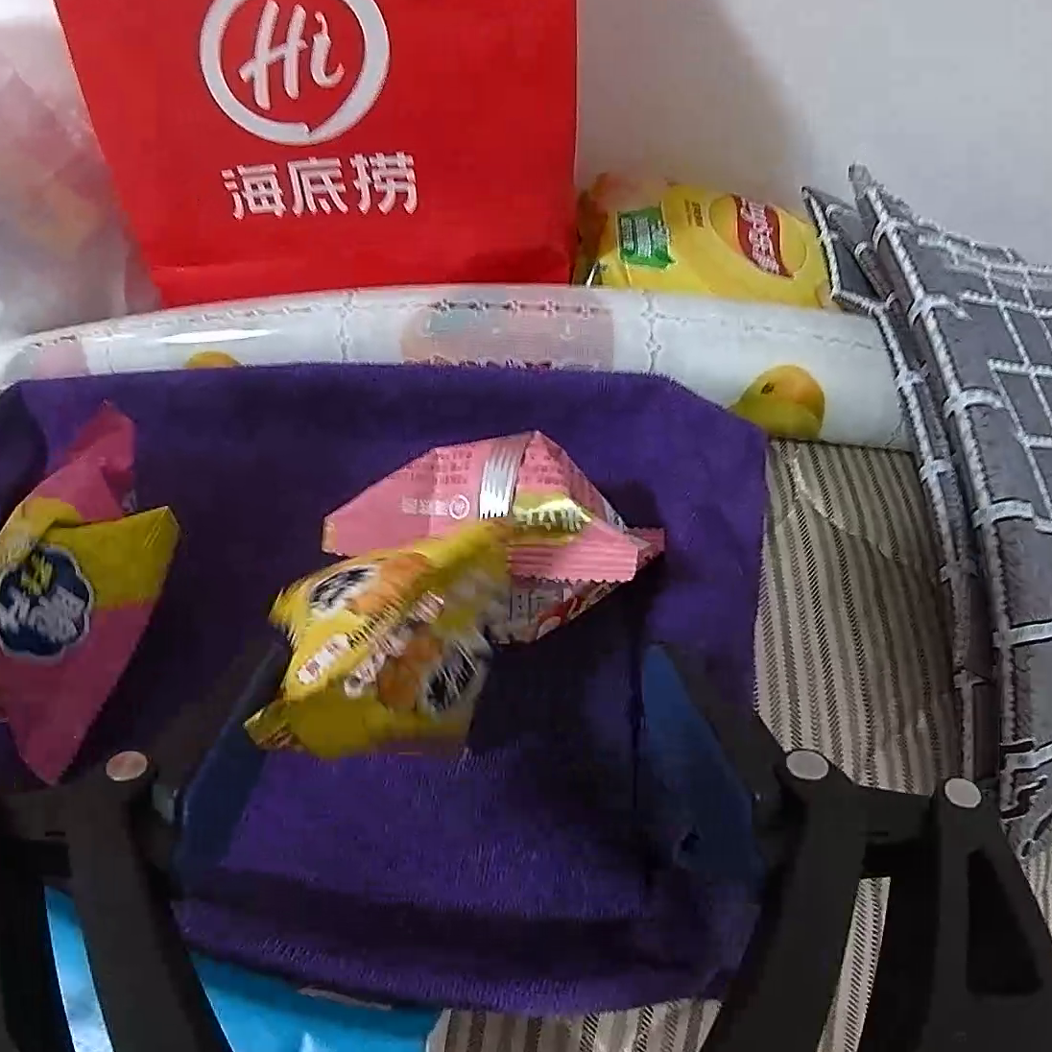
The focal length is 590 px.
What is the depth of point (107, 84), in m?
0.185
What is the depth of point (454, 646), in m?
0.119
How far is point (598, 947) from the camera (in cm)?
11.5
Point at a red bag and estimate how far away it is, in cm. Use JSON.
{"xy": [322, 35], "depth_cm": 17.2}
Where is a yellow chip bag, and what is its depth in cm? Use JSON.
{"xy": [387, 630], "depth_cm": 10.6}
